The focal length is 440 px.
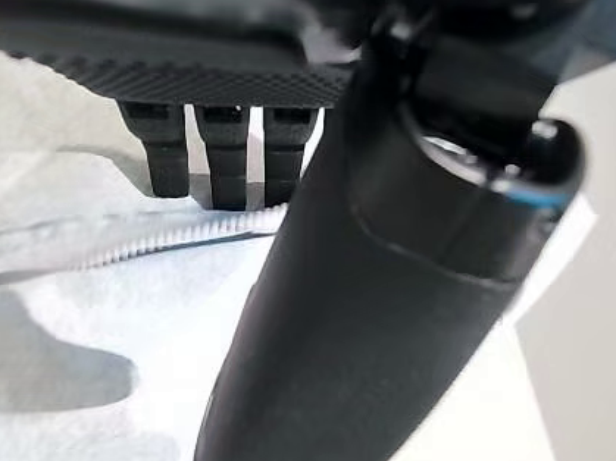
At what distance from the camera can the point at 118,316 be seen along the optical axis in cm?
15.5

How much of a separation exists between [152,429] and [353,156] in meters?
0.146

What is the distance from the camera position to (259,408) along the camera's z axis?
8.1 cm

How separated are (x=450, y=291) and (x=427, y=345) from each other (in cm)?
1.1

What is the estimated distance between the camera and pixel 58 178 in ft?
0.610

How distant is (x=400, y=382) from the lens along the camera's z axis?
0.235 ft

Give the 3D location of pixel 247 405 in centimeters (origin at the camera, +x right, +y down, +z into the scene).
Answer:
(-1.1, 3.3, 8.2)

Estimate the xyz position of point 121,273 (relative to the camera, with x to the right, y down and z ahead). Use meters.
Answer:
(-0.068, 0.016, 0.155)

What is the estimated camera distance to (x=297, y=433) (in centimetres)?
8.1

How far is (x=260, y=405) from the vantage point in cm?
8.0

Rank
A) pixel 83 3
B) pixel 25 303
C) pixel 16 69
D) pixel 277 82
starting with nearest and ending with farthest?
pixel 83 3 < pixel 277 82 < pixel 25 303 < pixel 16 69

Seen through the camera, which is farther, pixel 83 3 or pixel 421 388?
pixel 421 388

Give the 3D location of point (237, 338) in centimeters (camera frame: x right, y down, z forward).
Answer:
(-1.4, 2.1, 8.5)

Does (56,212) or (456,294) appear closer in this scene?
(456,294)

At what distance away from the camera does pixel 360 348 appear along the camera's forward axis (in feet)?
0.226

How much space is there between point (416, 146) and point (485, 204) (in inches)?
0.42

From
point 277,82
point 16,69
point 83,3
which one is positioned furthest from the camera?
point 16,69

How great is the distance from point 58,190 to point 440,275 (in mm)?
176

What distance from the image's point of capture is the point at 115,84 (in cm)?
7.1

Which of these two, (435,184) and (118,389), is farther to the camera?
(118,389)

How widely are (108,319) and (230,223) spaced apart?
0.057 m

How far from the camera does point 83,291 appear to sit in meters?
0.151

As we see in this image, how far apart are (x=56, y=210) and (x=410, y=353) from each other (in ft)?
0.544
